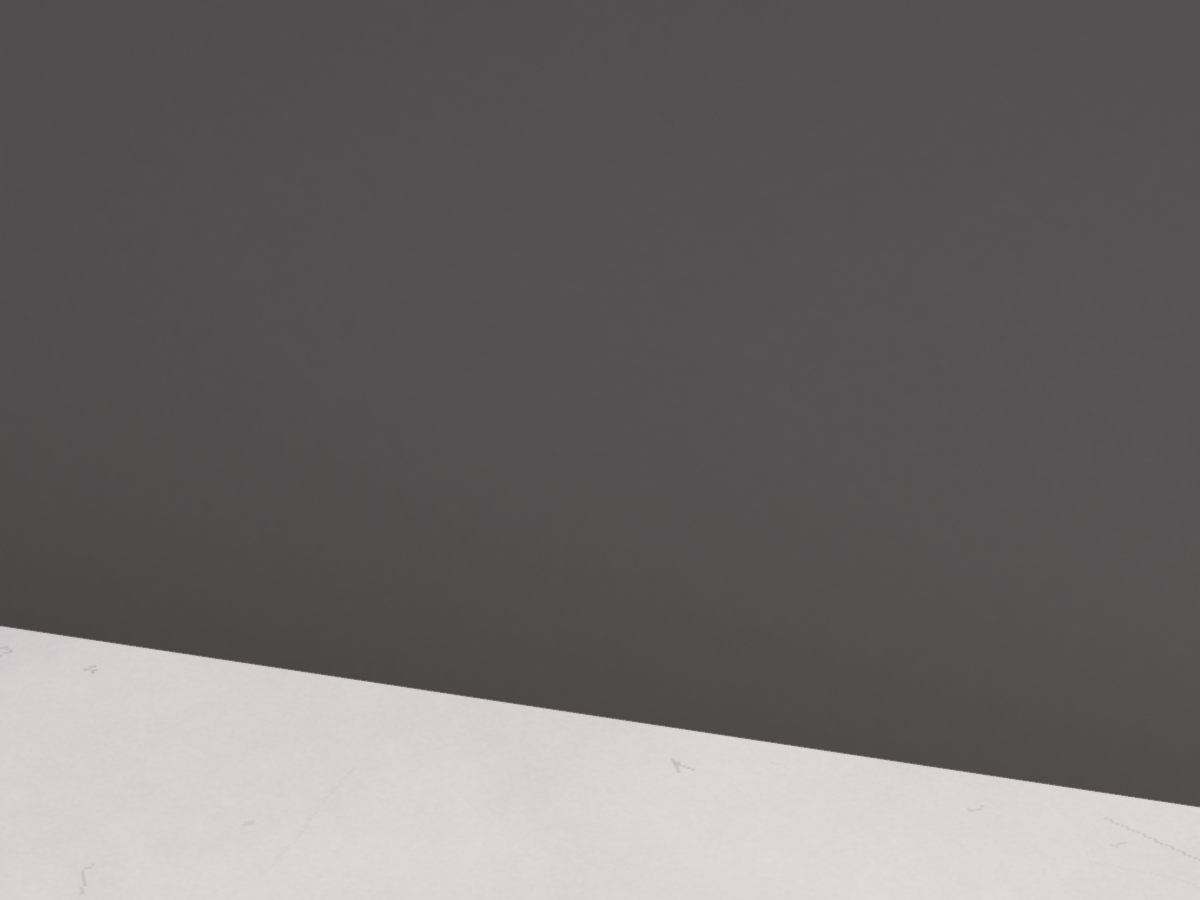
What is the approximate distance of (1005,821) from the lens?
378 mm

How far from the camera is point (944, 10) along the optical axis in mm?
335

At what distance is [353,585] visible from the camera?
39.9cm

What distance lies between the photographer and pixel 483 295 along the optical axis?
0.37 metres

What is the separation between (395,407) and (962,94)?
8.7 centimetres

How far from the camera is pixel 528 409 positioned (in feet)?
1.24

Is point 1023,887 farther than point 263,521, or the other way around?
point 263,521

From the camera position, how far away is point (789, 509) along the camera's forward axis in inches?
14.73

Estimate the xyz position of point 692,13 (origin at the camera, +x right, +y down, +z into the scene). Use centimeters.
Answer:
(1.1, -5.0, 34.3)

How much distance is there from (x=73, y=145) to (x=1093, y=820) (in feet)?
0.51

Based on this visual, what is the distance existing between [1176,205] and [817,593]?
7.2 centimetres

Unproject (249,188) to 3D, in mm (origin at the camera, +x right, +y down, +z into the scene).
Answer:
(-43, -32, 371)

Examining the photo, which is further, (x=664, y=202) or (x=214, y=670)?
(x=214, y=670)

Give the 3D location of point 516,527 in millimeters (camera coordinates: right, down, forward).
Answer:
(-11, 10, 387)

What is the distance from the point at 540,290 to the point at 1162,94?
0.08m

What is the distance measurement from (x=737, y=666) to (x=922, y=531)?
3.4 centimetres

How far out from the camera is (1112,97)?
13.19 inches

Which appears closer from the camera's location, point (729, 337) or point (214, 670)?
point (729, 337)

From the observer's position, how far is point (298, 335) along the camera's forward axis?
38.1 cm

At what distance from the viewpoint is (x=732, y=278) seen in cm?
36.0

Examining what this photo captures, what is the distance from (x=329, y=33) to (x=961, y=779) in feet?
0.41
